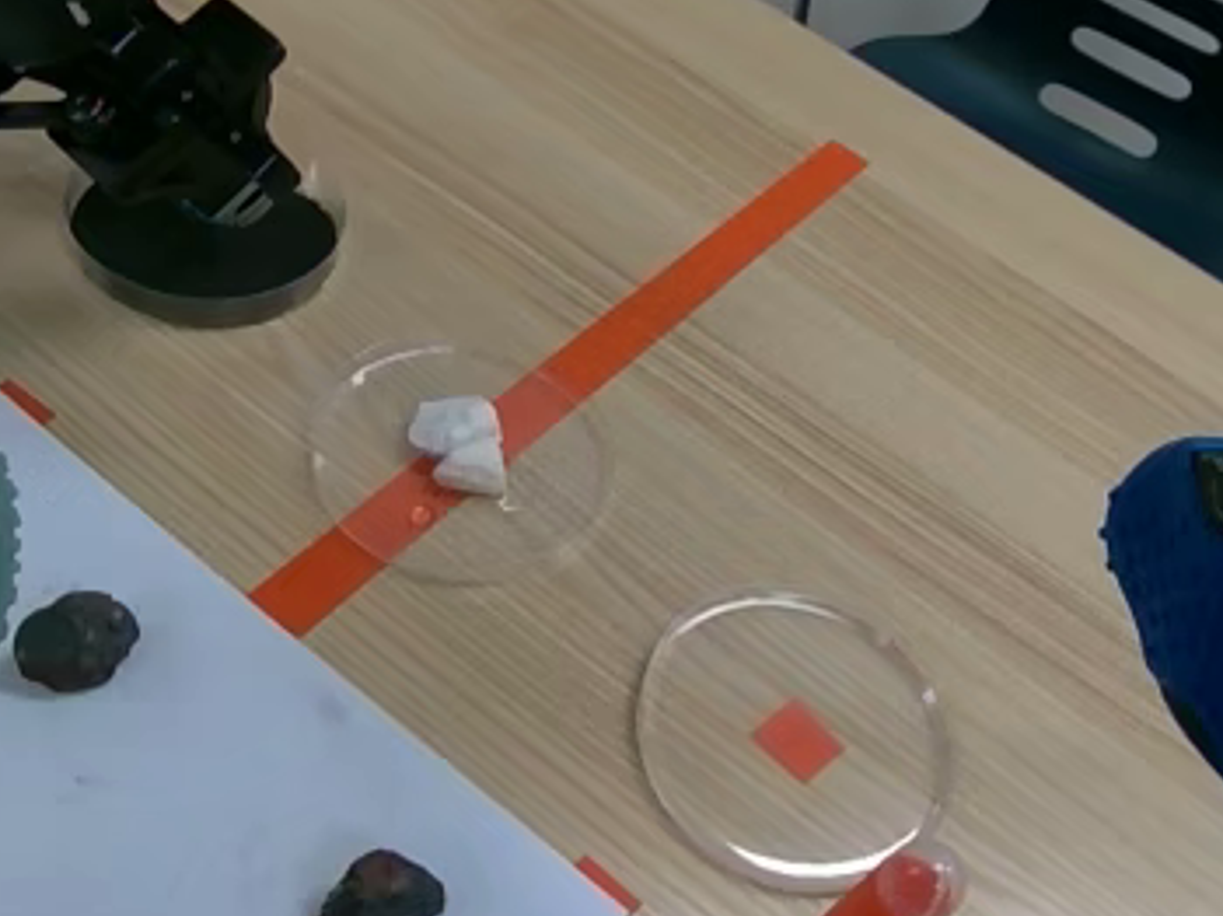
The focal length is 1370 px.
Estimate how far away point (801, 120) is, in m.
0.584
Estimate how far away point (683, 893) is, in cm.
35.3
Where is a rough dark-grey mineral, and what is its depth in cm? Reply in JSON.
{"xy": [68, 645], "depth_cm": 33.5}
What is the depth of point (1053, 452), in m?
0.494
